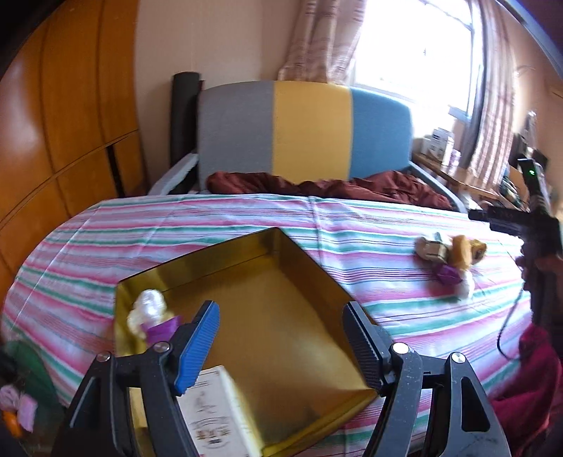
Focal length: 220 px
Any dark red blanket in view? (yes/no)
Answer:
Yes.
Does the camera see the spot at (299, 231) at a greater distance than the spot at (169, 271)? (yes/no)
Answer:
Yes.
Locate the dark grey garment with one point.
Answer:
The camera can't see the dark grey garment from here.
Locate the striped sheet and estimate the distance from the camera (metres).
Answer:
(246, 218), 0.460 metres
What's the length of the vector from the spot at (320, 289) to the spot at (371, 94)? Tell me briefly.
Answer:
That's roughly 1.077 metres.
Need to know the nearer one: the spot at (220, 122) or the gold open box @ (296, 267). Tell me briefly.
Answer:
The closer one is the gold open box @ (296, 267).
